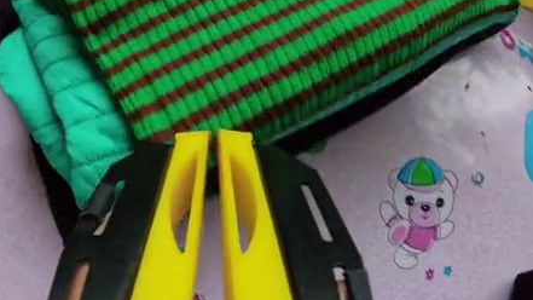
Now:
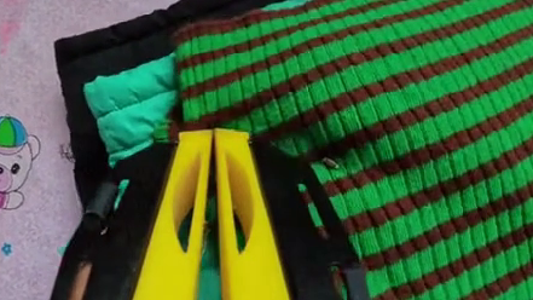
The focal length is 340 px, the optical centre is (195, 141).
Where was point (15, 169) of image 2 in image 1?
out of view
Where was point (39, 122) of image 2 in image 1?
out of view
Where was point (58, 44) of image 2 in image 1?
out of view
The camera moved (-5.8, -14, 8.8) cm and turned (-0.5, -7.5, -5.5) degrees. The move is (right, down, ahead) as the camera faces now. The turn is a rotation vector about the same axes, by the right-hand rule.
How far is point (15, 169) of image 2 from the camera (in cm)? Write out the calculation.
Same point in image 1: out of view, so can't triangulate
Depth: about 29.2 cm
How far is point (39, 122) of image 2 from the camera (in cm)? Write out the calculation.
Same point in image 1: out of view, so can't triangulate
Depth: about 29.8 cm
